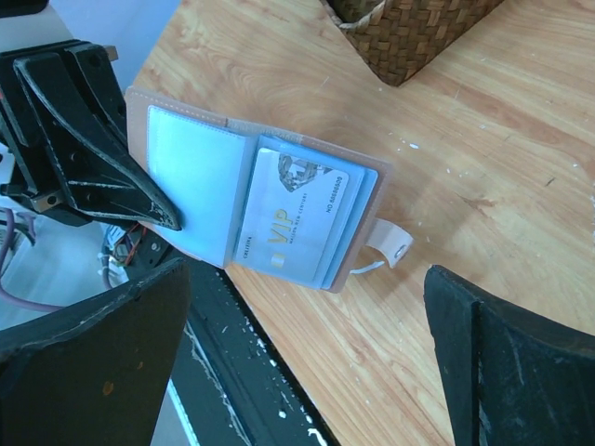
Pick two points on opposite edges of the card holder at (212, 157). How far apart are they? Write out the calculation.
True size ≈ 18.1 cm
Edge pixels: (141, 166), (411, 244)
Size in pixels = √((411 − 141)² + (244 − 166)²) = 281 px
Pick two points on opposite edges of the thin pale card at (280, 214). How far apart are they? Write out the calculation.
True size ≈ 5.3 cm
Edge pixels: (246, 207), (332, 226)
Size in pixels = √((332 − 246)² + (226 − 207)²) = 88 px
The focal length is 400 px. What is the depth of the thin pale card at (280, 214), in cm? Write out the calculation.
Distance = focal length × true size ÷ size in pixels = 400 × 5.3 ÷ 88 = 24.1 cm
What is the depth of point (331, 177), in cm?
22.3
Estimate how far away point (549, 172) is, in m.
0.262
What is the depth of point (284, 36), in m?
0.457
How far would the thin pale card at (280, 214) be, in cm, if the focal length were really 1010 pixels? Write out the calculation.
Distance = focal length × true size ÷ size in pixels = 1010 × 5.3 ÷ 88 = 60.8 cm
